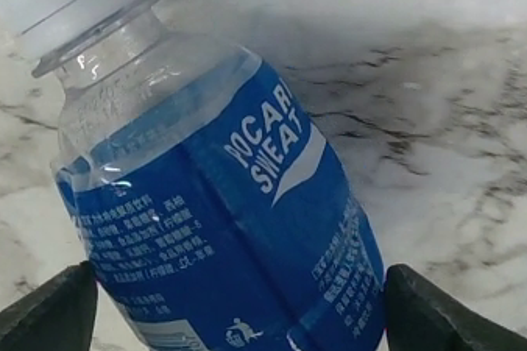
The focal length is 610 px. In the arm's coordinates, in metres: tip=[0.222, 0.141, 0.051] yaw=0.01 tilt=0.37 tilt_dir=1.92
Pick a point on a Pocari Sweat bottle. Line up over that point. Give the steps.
Pocari Sweat bottle: pixel (212, 208)
Spot straight below the gripper: (244, 278)
Gap right in the image: about -0.001 m
Gap up in the image: about 0.033 m
Image right, in the arm's axes = (cos(yaw), sin(yaw)) = (cos(0.01), sin(0.01)) = (1.000, 0.010)
Image up, in the arm's axes = (-sin(yaw), cos(yaw)) = (-0.010, 1.000)
Move = gap right * image right + gap up * image up = -0.001 * (1.000, 0.010) + 0.033 * (-0.010, 1.000) = (-0.001, 0.033) m
Goal = tip + move = (0.222, 0.141) + (-0.001, 0.033) = (0.221, 0.174) m
Distance to move = sqrt((-0.001)^2 + 0.033^2) = 0.033 m
Lined up before the move (within 0.02 m)? 0.033 >= 0.02, so no
